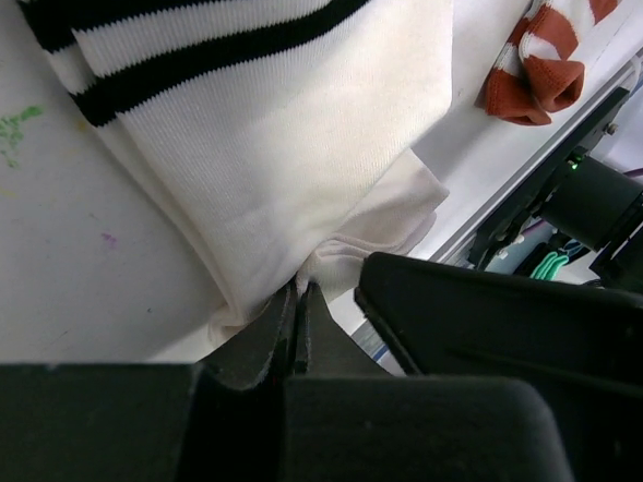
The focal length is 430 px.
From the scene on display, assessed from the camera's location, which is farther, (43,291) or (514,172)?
(514,172)

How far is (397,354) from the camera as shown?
124 millimetres

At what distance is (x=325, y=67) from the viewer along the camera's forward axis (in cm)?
9.6

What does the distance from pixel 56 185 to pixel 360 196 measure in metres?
0.082

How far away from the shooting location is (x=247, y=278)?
0.118 meters

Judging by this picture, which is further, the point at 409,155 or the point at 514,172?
the point at 514,172

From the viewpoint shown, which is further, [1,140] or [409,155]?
[409,155]

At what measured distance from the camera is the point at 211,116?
0.081 m

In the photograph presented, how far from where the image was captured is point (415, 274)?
12.8 cm

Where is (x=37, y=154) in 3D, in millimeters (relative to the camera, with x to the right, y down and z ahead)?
(-45, -14, 67)

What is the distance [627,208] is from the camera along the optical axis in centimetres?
31.8

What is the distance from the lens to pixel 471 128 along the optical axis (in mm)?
190

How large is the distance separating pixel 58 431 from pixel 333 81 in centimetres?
9.1

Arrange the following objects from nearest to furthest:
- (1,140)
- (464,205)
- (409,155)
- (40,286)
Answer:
(1,140), (40,286), (409,155), (464,205)

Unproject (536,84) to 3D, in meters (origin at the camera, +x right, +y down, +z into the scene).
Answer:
(0.083, -0.060, 0.163)

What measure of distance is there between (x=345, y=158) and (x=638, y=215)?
0.303 m

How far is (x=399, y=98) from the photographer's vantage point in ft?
0.390

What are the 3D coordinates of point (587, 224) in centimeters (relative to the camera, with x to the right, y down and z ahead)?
(20.9, -1.3, 33.4)

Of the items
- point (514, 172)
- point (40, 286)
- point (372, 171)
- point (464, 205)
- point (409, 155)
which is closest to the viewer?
point (40, 286)

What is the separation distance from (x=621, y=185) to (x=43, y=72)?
0.379 metres

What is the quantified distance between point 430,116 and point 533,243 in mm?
617

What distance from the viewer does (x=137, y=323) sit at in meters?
0.110

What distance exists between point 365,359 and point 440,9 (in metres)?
0.090
